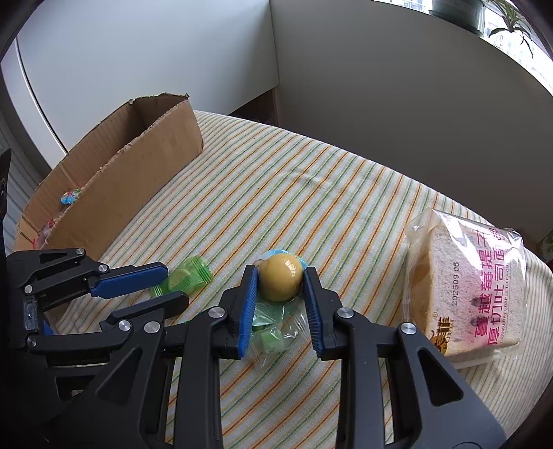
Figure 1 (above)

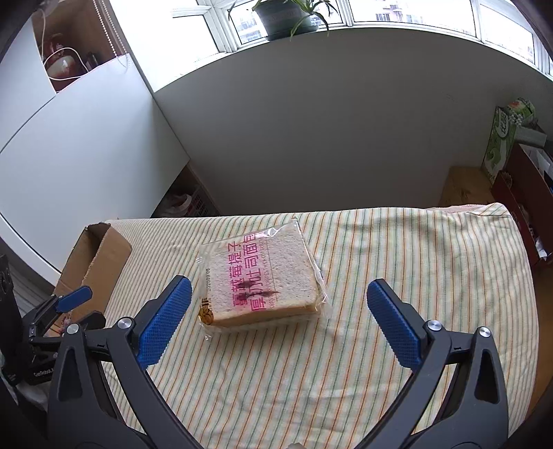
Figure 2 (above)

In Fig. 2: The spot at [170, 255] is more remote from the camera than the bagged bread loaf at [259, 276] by 10 cm.
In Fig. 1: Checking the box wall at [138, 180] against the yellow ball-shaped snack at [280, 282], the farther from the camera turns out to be the box wall.
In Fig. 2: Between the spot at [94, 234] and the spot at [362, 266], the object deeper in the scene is the spot at [94, 234].
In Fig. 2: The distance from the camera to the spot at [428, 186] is 61 cm.
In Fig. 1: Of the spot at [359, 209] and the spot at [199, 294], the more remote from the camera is the spot at [359, 209].
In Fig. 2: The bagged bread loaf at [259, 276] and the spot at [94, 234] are 44 cm apart.
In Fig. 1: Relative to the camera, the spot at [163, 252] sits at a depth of 15 cm.
